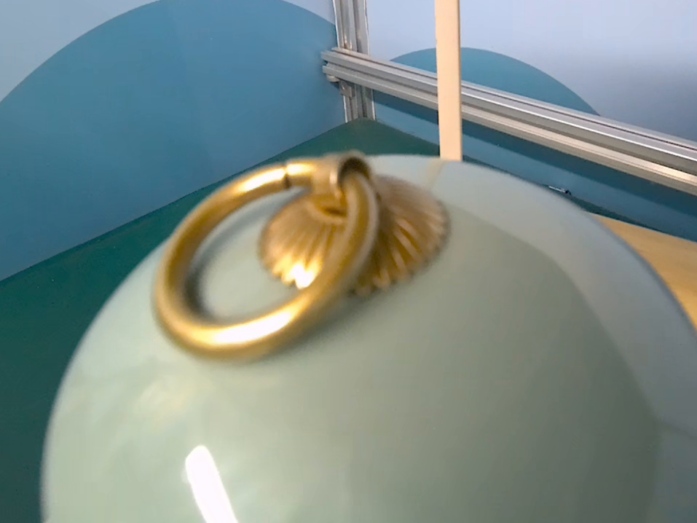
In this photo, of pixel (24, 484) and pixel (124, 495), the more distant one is pixel (24, 484).
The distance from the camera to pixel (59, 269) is 0.521 metres.
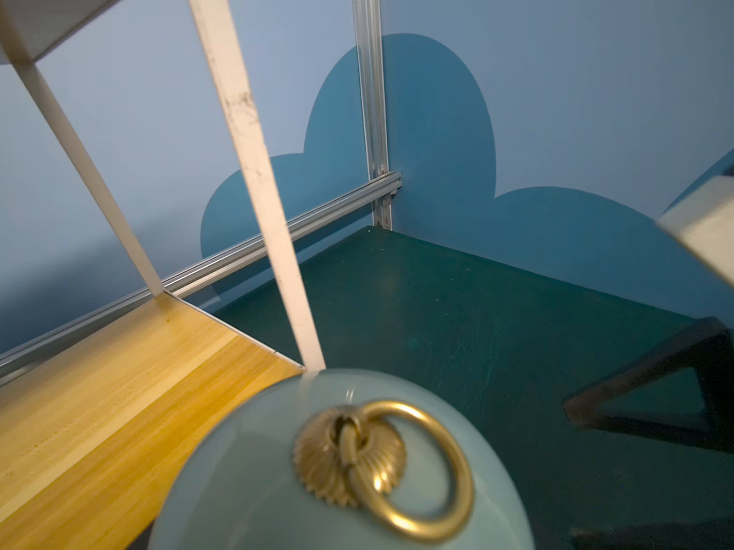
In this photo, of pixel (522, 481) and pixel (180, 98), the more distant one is pixel (180, 98).
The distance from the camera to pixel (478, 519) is 0.070 metres.
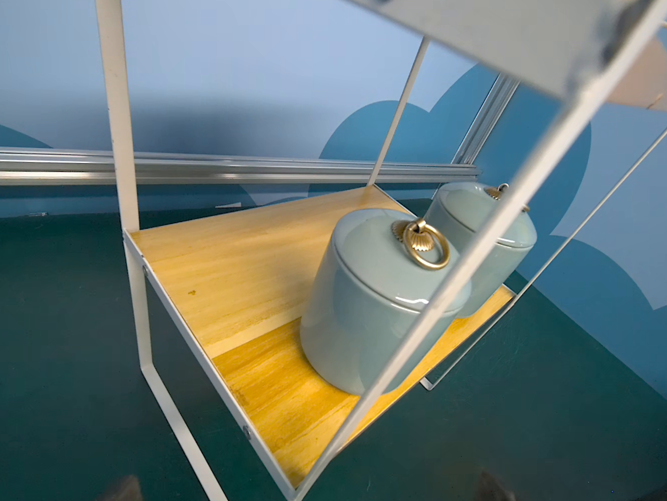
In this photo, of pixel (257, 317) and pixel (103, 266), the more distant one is pixel (103, 266).
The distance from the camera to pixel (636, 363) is 0.663 metres.
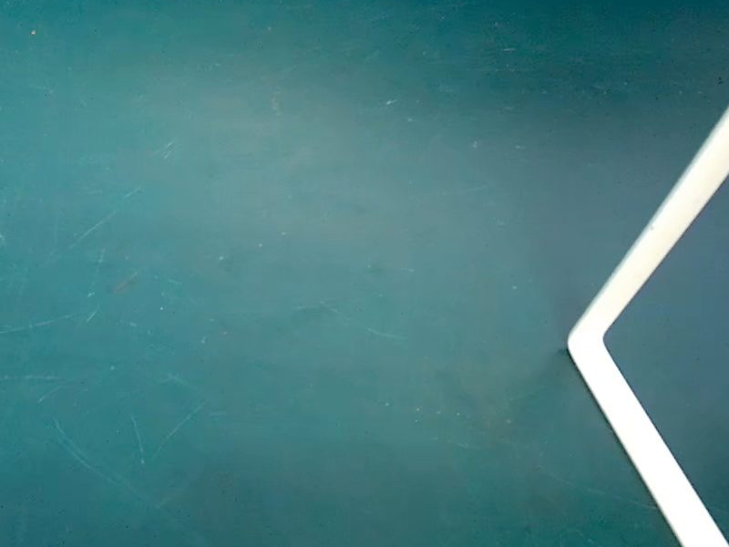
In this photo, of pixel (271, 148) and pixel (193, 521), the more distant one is pixel (271, 148).
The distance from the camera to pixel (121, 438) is 0.171 metres.
